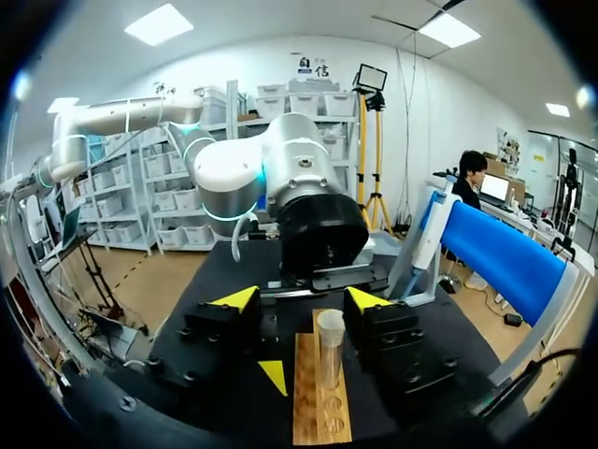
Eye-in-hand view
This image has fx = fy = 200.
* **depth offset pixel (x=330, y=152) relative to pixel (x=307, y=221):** 1.59 m
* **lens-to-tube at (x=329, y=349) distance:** 0.13 m
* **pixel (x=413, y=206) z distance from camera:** 2.51 m
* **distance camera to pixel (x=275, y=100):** 1.61 m
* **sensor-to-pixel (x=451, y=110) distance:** 2.02 m
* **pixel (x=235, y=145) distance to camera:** 0.27 m
